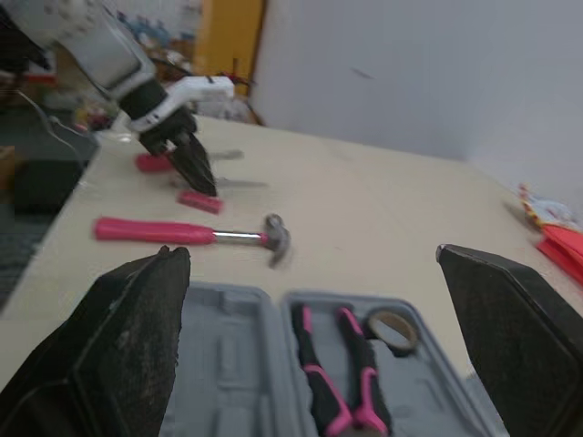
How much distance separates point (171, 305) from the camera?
8.6 cm

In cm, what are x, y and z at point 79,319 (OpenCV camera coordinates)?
(-3.7, 1.7, 6.0)

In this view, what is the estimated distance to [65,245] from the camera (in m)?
0.294

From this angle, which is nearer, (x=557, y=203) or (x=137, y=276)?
(x=137, y=276)

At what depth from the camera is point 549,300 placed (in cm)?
6.3

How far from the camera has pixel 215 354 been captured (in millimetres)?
228

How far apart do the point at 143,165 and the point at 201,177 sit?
0.087 m

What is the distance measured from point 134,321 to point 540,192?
0.850 metres

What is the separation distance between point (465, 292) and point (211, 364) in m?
0.181

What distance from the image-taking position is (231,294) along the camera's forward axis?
26.2 centimetres

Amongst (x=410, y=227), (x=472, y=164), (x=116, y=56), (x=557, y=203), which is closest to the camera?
(x=116, y=56)

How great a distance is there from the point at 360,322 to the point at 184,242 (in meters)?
0.173

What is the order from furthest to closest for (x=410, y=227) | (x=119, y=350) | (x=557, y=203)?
1. (x=557, y=203)
2. (x=410, y=227)
3. (x=119, y=350)

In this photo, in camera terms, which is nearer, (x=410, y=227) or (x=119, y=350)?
(x=119, y=350)

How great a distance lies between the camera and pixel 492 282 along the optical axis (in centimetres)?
7.4

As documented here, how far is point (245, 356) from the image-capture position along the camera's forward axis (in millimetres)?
228

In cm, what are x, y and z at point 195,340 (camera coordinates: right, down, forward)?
(-6.5, 8.1, 23.4)

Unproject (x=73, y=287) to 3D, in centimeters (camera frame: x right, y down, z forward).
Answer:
(-16.2, 5.1, 25.8)

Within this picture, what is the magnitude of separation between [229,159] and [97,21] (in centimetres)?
24.8

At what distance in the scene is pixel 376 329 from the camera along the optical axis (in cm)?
28.5

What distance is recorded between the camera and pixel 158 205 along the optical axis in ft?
1.247

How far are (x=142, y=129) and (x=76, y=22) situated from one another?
0.348 feet

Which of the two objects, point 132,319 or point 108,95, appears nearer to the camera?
point 132,319
